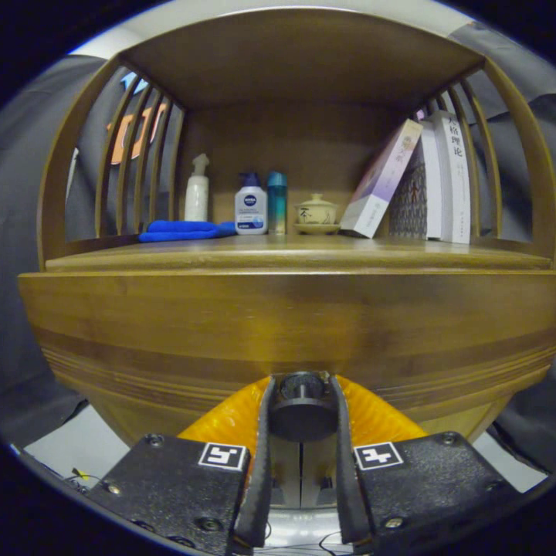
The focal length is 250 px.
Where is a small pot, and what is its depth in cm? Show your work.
Position in the image: (315, 211)
Opposite edges: (296, 208), (336, 209)
Span in the image = sqrt((336 - 296)**2 + (209 - 208)**2) = 40 px
Real span ~ 6.9 cm
Depth = focal length * real span / span in the image = 250 * 6.9 / 40 = 43.1 cm
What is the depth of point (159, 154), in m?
0.344
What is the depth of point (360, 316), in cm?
13.9
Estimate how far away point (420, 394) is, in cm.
15.4
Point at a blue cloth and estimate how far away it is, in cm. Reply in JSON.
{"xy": [167, 230], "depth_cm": 33.4}
